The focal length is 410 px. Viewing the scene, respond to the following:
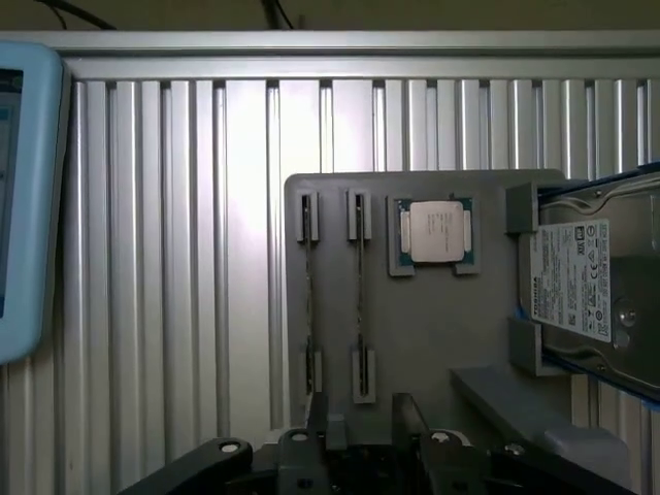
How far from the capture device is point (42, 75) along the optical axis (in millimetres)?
265

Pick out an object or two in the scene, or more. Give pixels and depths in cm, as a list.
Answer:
- ram [359,299]: 29.3 cm

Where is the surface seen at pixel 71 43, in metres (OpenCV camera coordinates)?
(-0.190, -0.154, 0.296)

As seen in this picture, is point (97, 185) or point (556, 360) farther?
point (97, 185)

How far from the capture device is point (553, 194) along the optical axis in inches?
10.04

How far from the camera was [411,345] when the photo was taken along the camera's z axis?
0.295 m

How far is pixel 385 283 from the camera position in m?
0.295

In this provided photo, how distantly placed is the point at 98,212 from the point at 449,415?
0.297 metres

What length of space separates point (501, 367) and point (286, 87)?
26.2cm

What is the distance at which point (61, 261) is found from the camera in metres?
0.296

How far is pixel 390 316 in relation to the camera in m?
0.295

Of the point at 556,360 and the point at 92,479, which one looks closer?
the point at 556,360

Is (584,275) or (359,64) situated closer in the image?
(584,275)

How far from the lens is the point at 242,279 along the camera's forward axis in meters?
0.300

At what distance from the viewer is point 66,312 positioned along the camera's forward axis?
296mm

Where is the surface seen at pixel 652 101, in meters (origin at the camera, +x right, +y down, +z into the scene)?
(0.249, -0.116, 0.309)

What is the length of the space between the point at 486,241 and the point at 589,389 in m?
0.140

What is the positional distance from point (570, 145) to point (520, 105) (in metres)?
0.050
